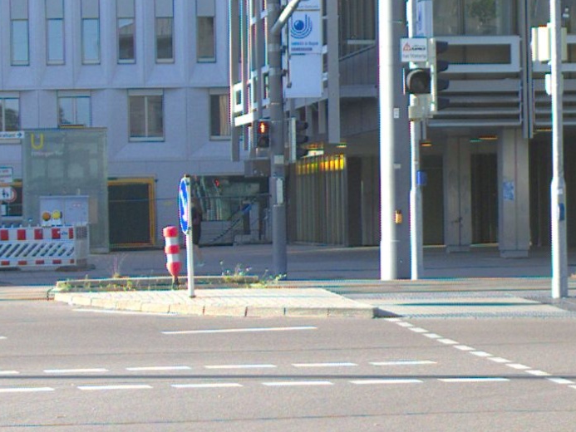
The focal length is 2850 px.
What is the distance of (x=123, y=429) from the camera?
691 inches

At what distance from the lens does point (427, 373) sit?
72.3 feet

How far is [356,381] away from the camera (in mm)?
21231

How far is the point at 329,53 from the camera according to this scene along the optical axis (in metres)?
67.0

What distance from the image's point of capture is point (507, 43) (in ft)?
219

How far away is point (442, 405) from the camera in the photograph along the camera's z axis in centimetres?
1920

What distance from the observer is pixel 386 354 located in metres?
24.3

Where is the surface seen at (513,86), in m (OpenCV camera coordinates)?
(5.21, -2.96, 65.79)

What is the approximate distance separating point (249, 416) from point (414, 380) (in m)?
3.35

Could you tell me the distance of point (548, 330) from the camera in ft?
87.0

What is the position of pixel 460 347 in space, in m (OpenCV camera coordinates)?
(1.50, 1.14, 24.79)

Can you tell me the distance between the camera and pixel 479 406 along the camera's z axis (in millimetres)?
19120

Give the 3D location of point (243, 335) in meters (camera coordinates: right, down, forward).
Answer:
(-0.42, 1.10, 26.55)

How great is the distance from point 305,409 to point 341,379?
8.81ft
